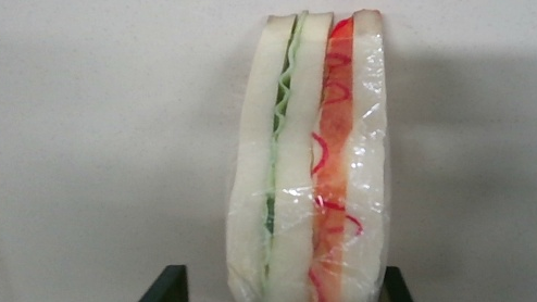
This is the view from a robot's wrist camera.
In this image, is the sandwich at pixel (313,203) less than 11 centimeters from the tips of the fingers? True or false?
True
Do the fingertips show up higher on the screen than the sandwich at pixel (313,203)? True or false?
False
